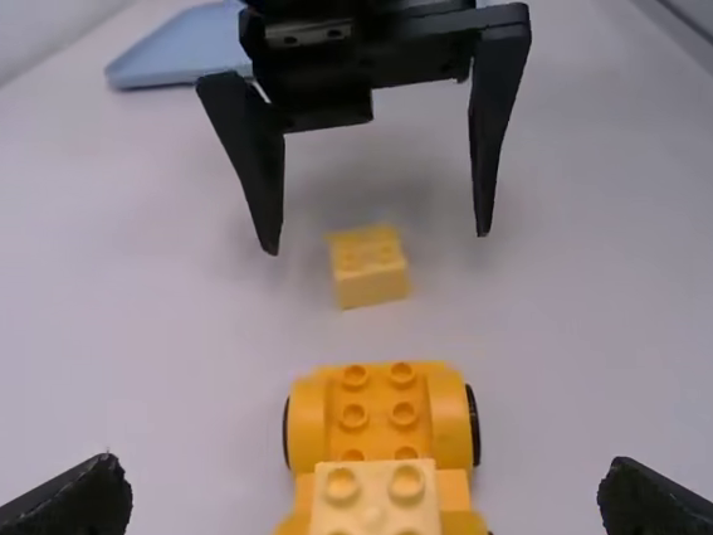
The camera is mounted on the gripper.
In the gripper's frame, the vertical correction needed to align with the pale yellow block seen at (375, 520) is 25mm down.
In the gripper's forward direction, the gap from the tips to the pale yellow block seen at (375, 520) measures 13mm.
